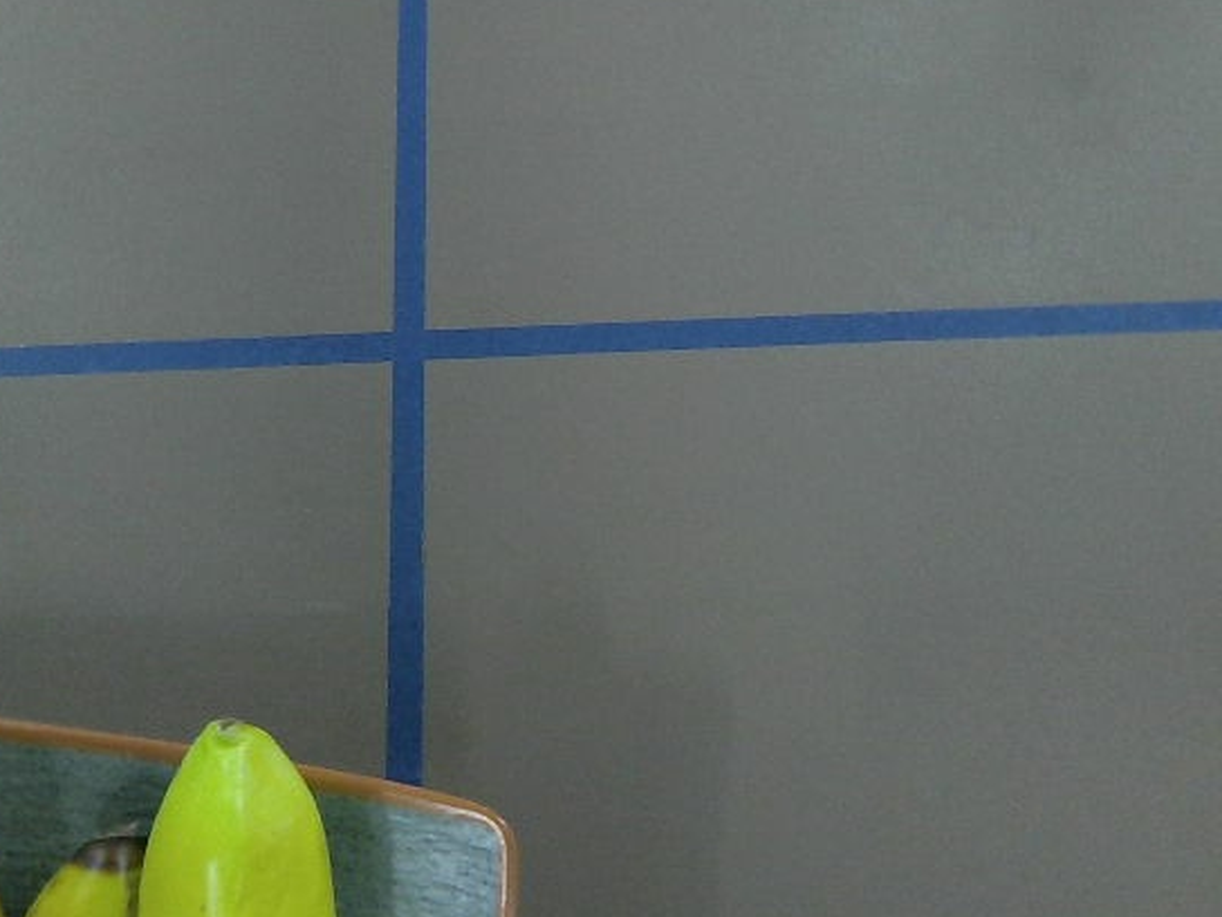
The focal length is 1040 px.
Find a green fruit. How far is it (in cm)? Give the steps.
Location: (238, 900)
Opposite edges: (146, 865), (328, 865)
Span in pixels = 328 - 146 = 182 px
Actual span ≈ 3.6 cm
Depth = focal length * actual span / span in pixels = 1040 * 3.6 / 182 = 20.6 cm
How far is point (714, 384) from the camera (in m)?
0.320
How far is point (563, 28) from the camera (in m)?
0.360
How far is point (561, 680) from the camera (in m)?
0.295
